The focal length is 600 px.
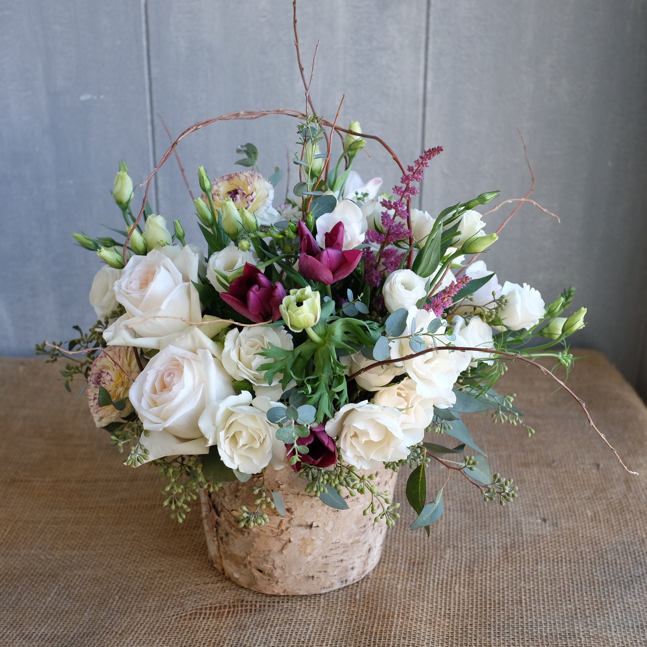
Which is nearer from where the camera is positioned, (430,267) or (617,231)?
(430,267)

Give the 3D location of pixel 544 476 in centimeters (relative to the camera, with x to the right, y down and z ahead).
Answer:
(35, 24, 96)

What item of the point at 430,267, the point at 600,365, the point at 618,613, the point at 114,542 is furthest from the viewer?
the point at 600,365

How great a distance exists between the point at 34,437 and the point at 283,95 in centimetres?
86

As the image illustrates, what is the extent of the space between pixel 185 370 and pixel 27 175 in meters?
1.04

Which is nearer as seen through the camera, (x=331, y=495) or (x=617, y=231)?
(x=331, y=495)

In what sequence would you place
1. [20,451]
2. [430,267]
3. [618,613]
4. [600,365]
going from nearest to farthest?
[430,267]
[618,613]
[20,451]
[600,365]

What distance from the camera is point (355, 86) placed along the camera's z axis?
1311mm

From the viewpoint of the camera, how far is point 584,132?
1.32 metres

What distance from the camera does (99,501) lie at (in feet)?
2.99

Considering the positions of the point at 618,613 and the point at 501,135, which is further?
the point at 501,135

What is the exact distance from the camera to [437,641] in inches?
25.9

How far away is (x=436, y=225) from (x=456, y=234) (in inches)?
1.4

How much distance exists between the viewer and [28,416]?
3.70 ft

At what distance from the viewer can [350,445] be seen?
558 mm

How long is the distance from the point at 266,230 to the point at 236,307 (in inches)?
5.1

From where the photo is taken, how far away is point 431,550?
811mm

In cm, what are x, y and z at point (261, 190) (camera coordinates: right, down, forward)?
(-7, -15, 66)

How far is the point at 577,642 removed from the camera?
66cm

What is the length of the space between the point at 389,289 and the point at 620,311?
112 cm

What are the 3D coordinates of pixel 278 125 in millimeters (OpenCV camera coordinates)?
(-101, -441, 1337)

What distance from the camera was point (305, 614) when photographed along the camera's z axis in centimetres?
70

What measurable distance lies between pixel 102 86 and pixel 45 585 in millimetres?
1009
